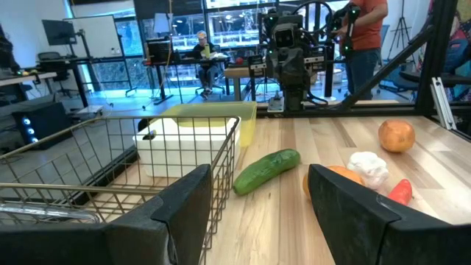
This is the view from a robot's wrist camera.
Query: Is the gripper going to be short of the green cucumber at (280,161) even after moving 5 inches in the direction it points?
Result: Yes
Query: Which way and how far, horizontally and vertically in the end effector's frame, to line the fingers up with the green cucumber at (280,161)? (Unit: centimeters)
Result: 6.6 centimeters to the right, 13.7 centimeters down
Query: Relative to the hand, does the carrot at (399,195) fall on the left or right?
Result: Right
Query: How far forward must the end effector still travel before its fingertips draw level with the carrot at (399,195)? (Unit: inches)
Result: 7.3 inches
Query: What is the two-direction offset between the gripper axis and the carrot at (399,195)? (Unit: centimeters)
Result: 21.6 centimeters to the right, 13.7 centimeters down
